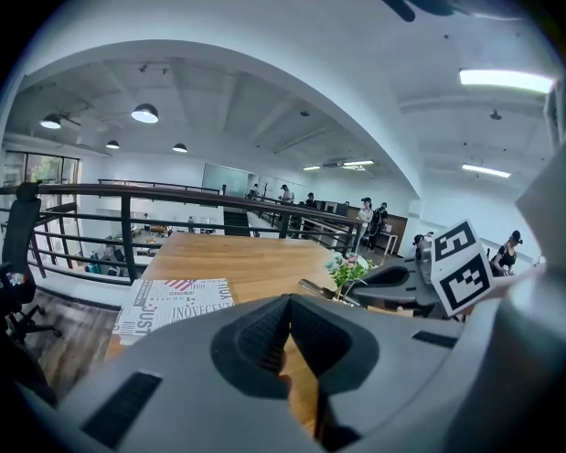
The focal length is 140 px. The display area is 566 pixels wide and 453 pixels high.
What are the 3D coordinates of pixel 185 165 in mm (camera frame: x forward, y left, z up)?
(4575, 3898, 2429)

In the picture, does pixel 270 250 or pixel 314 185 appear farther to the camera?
pixel 314 185

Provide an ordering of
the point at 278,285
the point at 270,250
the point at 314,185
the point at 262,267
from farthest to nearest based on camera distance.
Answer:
the point at 314,185
the point at 270,250
the point at 262,267
the point at 278,285

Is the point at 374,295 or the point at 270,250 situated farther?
the point at 270,250

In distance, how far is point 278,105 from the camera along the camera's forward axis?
2855 millimetres

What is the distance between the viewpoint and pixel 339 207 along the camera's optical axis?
9.011 ft

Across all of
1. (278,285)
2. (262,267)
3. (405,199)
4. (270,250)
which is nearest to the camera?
(278,285)

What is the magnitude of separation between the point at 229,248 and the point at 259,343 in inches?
25.36

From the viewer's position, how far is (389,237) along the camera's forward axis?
3.629 m

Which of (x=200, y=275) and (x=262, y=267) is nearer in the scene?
(x=200, y=275)

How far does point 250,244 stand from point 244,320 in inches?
28.08

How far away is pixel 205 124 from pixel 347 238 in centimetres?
583.5

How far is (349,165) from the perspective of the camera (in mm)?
4197

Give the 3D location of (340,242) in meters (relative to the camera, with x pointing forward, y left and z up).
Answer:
(2.412, -1.057, -0.305)

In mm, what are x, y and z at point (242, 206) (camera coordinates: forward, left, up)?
(1022, 306, 153)

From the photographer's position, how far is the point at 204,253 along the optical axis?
1.802 ft

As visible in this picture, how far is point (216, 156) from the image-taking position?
16.104 ft

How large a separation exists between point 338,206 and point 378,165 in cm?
291.0

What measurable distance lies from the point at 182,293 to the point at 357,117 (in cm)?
205.4

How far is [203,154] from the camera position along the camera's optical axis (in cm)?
467.7

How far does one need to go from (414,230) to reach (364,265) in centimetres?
485.0

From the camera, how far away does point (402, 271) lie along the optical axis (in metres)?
0.166

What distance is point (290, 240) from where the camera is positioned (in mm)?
1015
